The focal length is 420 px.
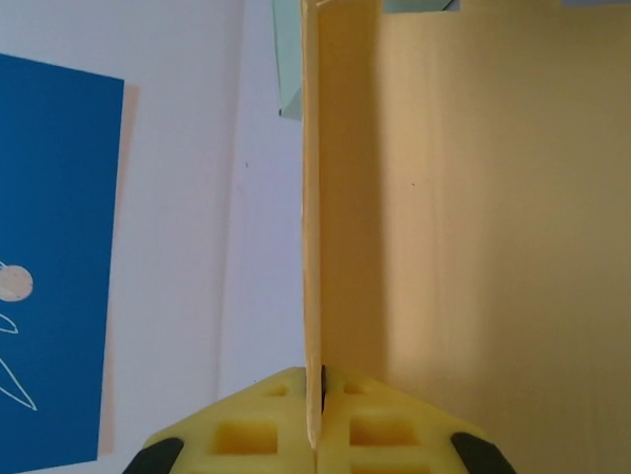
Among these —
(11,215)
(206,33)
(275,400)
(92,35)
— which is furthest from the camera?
(206,33)

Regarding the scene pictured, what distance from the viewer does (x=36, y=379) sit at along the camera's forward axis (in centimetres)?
42.2

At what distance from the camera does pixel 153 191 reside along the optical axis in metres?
0.47

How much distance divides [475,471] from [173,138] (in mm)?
488

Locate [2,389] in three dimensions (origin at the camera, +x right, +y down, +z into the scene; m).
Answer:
(-0.312, 0.152, 0.410)

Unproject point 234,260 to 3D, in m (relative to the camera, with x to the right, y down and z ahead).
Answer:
(-0.091, 0.027, 0.468)

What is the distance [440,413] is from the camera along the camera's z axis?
0.07 m

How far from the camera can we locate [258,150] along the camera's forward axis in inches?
16.46

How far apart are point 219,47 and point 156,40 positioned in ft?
0.24

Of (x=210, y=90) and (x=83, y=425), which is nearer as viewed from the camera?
(x=83, y=425)

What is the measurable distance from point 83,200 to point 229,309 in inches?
7.73

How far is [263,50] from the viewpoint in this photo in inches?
16.73

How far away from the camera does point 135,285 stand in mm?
463

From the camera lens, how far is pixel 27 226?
1.376 feet

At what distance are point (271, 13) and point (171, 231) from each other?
25.7 centimetres

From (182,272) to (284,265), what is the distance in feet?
0.64

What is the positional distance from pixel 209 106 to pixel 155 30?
0.10 meters

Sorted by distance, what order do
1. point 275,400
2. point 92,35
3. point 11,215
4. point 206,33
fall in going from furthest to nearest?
1. point 206,33
2. point 92,35
3. point 11,215
4. point 275,400

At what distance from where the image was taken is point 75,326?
43.8cm

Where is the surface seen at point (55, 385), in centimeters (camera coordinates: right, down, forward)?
(-27.1, 15.5, 43.0)

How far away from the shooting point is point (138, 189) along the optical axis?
0.47 m

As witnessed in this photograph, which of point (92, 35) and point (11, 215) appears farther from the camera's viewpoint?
point (92, 35)

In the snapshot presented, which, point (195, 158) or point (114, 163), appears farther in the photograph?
point (195, 158)
